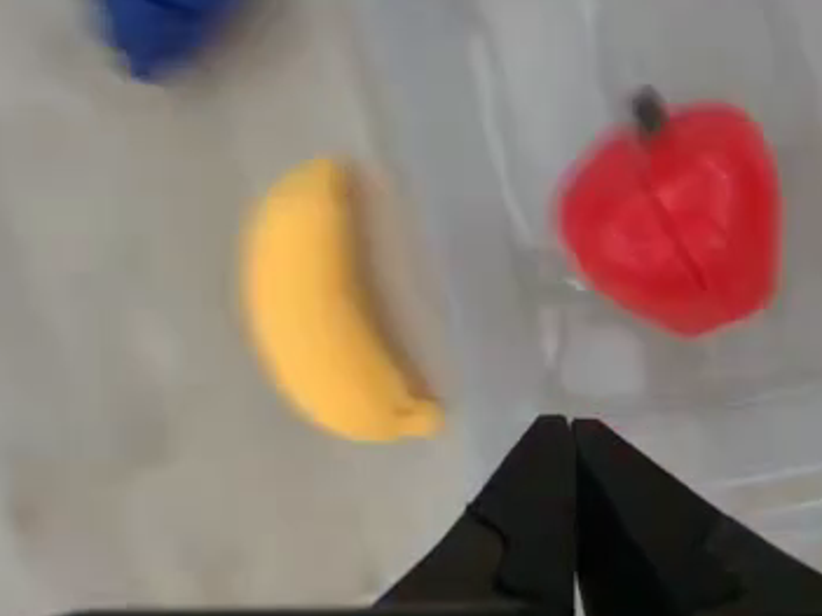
> Measured horizontally, which is nearer the right border of the photo: the red fruit at <670, 202> or the banana at <310, 329>?
the red fruit
> If the banana at <310, 329> were moved halfway toward the red fruit at <670, 202>, would it then be right of the red fruit at <670, 202> in the camera's view?
no
> Cropping in from just one edge, from which edge, bottom or top, would the red fruit at <670, 202> survive longer than the banana at <310, 329>?
bottom
> Which side of the dark stem at <649, 108> do I nudge, left or right, so it ends up farther from the middle of the image?
left
